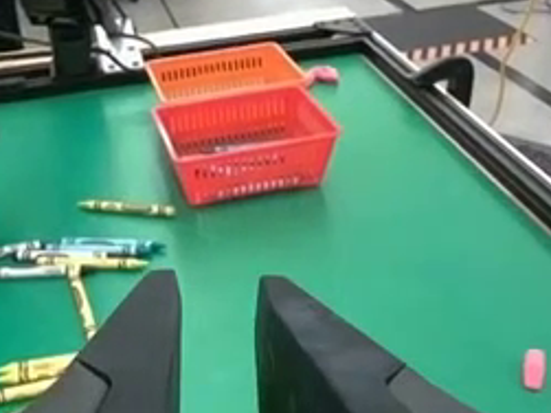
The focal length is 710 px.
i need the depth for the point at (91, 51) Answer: 84.6 cm
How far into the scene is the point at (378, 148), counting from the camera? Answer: 72.7 cm
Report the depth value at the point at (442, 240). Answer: 60.1 cm
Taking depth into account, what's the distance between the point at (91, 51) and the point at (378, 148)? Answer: 37.0 cm
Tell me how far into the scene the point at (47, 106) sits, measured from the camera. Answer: 82.3 cm
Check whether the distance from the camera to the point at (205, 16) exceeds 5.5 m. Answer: No
